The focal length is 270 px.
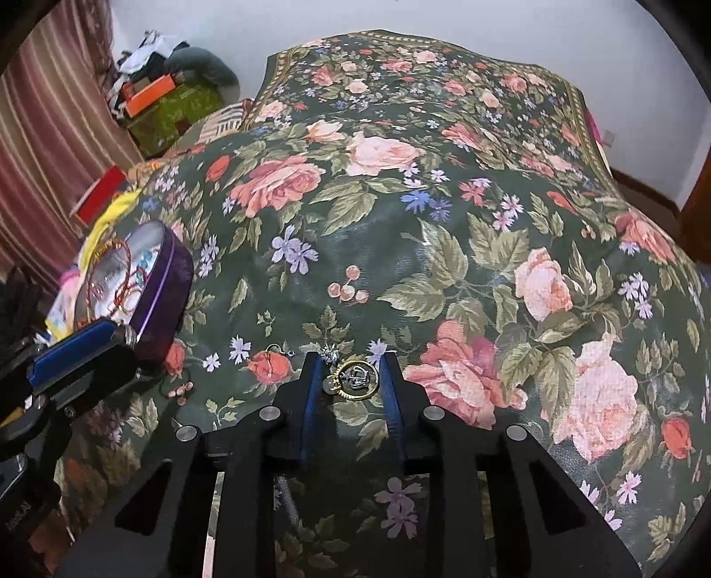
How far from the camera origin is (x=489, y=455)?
2.36 inches

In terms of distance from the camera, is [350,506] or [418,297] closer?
[350,506]

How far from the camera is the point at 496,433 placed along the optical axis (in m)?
0.07

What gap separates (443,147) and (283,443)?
22.2 centimetres

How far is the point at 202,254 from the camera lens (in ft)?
0.57

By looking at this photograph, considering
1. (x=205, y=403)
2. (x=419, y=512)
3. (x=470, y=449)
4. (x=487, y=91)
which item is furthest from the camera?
(x=487, y=91)

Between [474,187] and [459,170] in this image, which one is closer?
[474,187]

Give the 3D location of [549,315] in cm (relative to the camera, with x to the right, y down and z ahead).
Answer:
(9.8, 1.0, 10.5)

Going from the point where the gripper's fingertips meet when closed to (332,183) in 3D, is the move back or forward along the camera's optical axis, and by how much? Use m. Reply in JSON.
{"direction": "forward", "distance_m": 0.027}

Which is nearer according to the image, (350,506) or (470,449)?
(470,449)

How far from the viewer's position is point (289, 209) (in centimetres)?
14.7

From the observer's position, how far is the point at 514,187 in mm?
129

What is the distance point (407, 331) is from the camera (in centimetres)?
12.2

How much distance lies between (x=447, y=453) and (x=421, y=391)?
0.03 m

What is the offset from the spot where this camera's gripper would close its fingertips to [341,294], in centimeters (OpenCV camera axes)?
(-0.3, -3.7, 0.1)

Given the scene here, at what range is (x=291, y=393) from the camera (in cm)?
9.1

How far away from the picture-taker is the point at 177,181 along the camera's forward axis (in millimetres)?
229

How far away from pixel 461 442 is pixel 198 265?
0.18 m

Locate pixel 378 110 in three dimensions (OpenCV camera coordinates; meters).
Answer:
(0.037, -0.211, 0.264)

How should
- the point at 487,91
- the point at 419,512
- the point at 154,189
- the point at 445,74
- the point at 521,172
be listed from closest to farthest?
the point at 419,512, the point at 521,172, the point at 154,189, the point at 487,91, the point at 445,74

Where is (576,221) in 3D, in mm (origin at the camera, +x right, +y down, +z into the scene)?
(137, -44, 117)

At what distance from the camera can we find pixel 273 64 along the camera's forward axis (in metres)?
0.43

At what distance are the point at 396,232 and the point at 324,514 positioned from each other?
0.13 m

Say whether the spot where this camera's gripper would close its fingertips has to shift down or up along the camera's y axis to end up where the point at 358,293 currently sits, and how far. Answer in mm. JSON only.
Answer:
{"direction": "up", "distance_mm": 37}

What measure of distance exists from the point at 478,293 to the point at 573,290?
5.6 cm

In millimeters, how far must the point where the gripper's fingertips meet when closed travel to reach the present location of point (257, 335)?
51

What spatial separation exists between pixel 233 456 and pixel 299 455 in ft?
0.06
